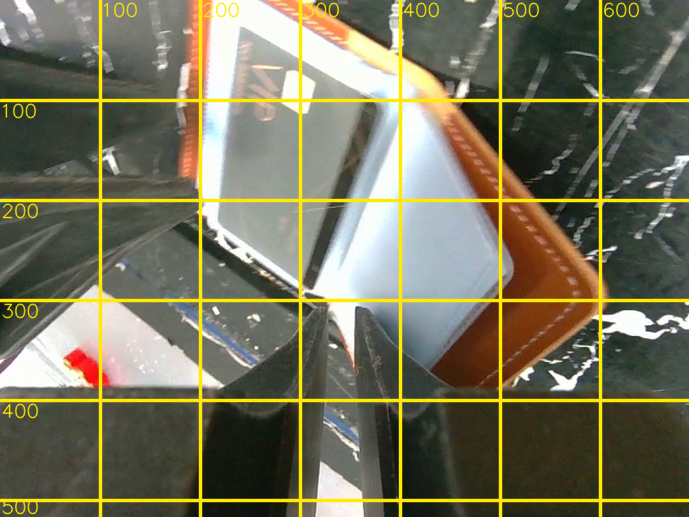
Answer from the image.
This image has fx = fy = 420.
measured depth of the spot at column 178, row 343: 31 cm
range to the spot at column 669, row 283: 11 cm
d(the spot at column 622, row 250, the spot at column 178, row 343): 29 cm
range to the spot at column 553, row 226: 11 cm
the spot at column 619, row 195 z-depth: 11 cm
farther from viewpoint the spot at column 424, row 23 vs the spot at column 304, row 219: the spot at column 304, row 219
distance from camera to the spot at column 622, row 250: 11 cm
